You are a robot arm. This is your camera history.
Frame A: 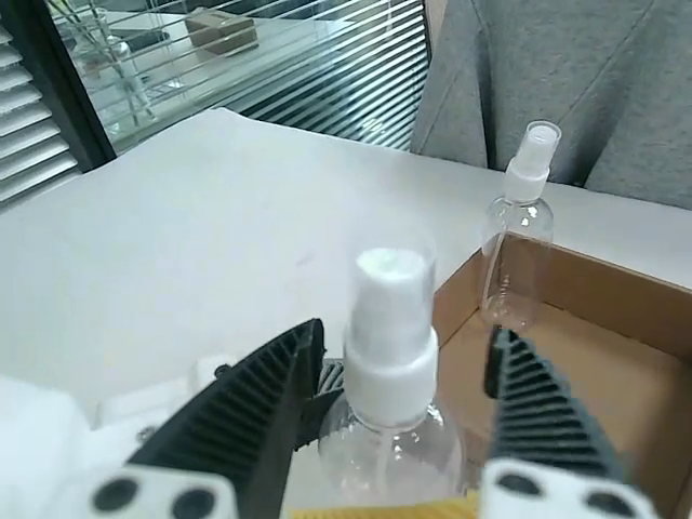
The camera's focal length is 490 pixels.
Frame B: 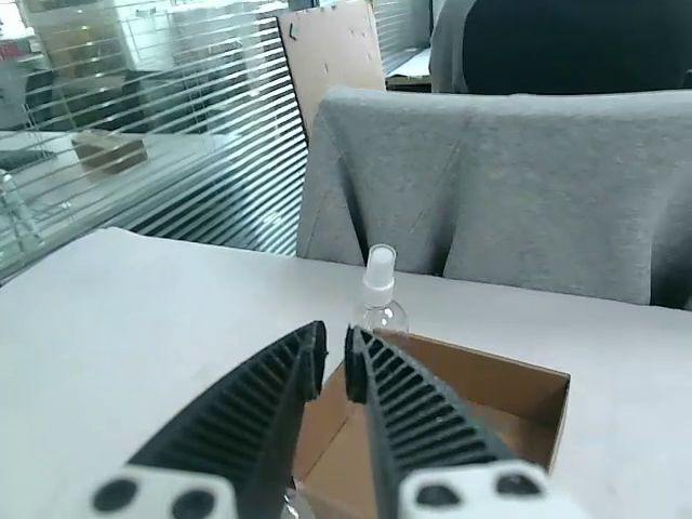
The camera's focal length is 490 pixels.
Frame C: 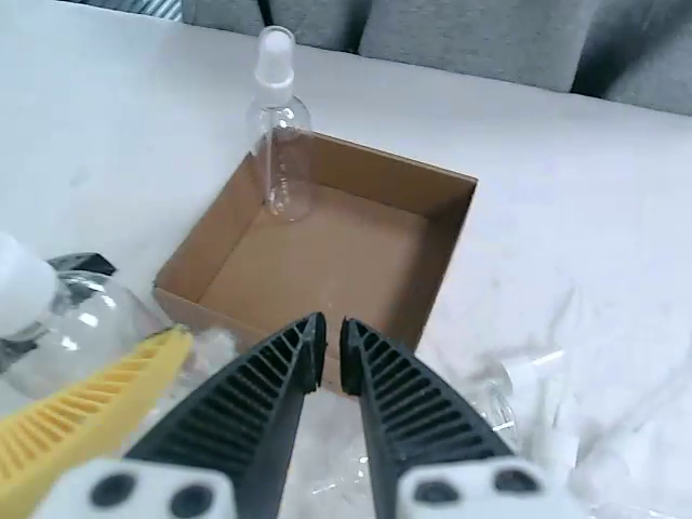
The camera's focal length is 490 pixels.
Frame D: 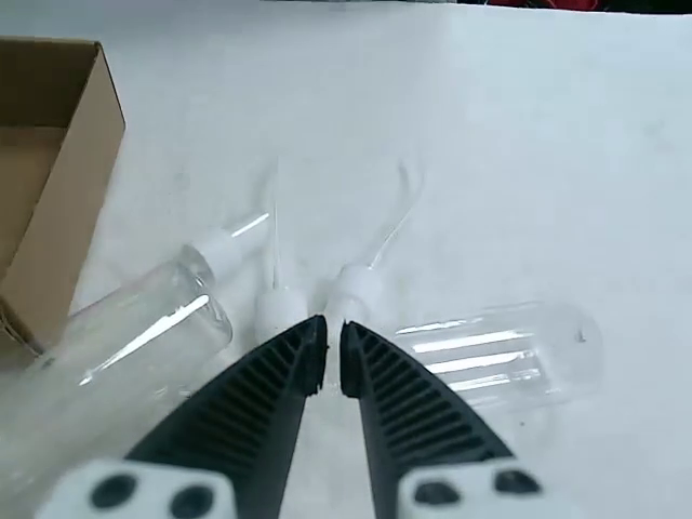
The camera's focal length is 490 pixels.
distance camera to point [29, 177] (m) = 0.25
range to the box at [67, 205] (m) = 0.21
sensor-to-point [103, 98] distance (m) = 0.25
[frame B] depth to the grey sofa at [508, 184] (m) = 0.44
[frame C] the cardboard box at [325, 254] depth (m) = 0.35
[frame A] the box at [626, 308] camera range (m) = 0.31
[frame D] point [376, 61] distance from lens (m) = 0.36
